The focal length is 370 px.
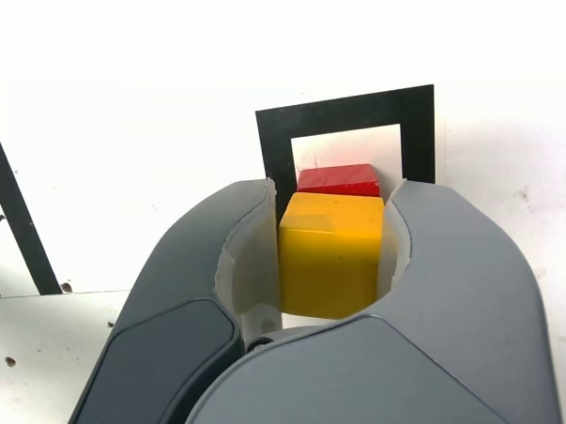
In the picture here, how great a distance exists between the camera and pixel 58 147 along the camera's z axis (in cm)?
23.0

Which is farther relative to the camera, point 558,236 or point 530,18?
point 558,236

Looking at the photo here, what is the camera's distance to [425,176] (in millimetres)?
212

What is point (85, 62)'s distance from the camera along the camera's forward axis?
0.690 ft

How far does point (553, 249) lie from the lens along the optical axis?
0.718 feet

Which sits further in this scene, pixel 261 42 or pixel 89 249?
pixel 89 249

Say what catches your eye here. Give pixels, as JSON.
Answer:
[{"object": "yellow cube", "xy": [328, 258]}]

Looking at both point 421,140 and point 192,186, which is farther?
point 192,186

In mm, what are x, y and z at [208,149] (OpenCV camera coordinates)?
(-45, -38, 220)

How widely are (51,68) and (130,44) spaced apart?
0.05 metres

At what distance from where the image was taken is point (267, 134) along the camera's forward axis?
0.701ft

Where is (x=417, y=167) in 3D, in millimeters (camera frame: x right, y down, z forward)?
(77, -25, 211)

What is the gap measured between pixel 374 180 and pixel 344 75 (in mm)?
63

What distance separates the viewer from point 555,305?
230mm

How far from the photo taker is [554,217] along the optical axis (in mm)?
212

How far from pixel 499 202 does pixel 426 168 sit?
1.86 inches

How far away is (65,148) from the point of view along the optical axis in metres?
0.23

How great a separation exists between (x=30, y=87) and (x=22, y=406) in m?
0.28
